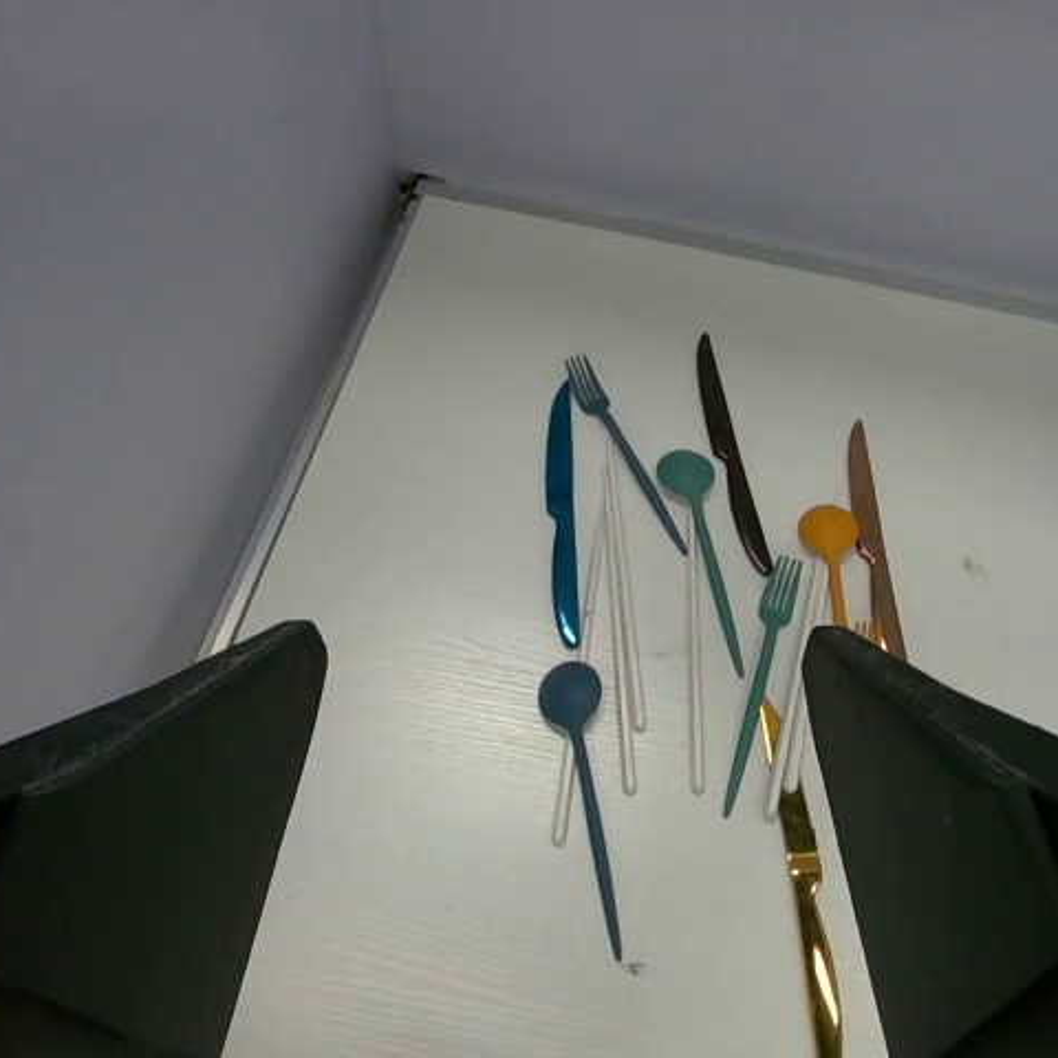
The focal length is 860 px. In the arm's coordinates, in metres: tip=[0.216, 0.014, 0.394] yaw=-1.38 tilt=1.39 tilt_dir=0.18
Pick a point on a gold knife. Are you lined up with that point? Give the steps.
Gold knife: at (803, 849)
Spot straight below the gripper: (541, 899)
Error right in the image ≈ 0.153 m
Error up in the image ≈ 0.029 m
Image right, in the arm's axes = (cos(yaw), sin(yaw)) = (cos(-1.38), sin(-1.38)) = (0.190, -0.982)
Image up, in the arm's axes = (-sin(yaw), cos(yaw)) = (0.982, 0.190)
Move = error right * image right + error up * image up = 0.153 * (0.190, -0.982) + 0.029 * (0.982, 0.190) = (0.058, -0.145) m
New position = tip + move = (0.216, 0.014) + (0.058, -0.145) = (0.274, -0.131) m
Distance to move = sqrt(0.058^2 + (-0.145)^2) = 0.156 m
Lined up (within 0.02 m)? 0.156 >= 0.02, so no
